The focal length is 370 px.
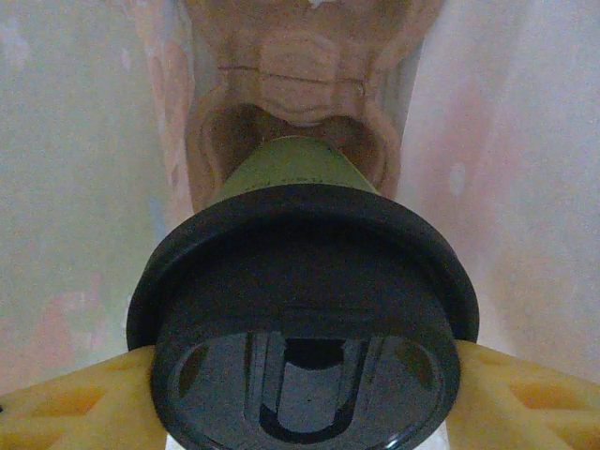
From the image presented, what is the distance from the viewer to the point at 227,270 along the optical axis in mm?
86

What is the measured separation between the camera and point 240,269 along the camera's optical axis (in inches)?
3.36

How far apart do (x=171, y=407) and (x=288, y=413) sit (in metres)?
0.028

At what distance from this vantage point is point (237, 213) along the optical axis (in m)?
0.086

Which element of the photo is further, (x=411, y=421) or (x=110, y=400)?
(x=411, y=421)

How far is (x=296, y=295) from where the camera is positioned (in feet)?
0.253

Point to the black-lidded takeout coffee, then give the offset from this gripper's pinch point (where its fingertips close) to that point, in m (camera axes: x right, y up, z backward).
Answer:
(300, 291), offset (-0.001, 0.021, 0.016)

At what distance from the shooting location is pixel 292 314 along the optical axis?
0.074 meters

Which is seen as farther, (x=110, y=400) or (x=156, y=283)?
(x=156, y=283)

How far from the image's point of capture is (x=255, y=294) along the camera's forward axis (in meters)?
0.079

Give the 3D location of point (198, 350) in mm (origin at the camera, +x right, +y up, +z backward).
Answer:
(-23, -27, -80)

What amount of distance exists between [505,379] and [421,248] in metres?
0.033

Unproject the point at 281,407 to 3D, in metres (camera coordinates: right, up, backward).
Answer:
(-0.005, -0.045, -0.090)

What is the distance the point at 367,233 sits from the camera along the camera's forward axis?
9.1cm

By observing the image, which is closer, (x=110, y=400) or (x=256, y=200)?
(x=110, y=400)

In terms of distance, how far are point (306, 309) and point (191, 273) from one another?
1.29 inches

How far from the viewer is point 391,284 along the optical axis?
8.2 centimetres
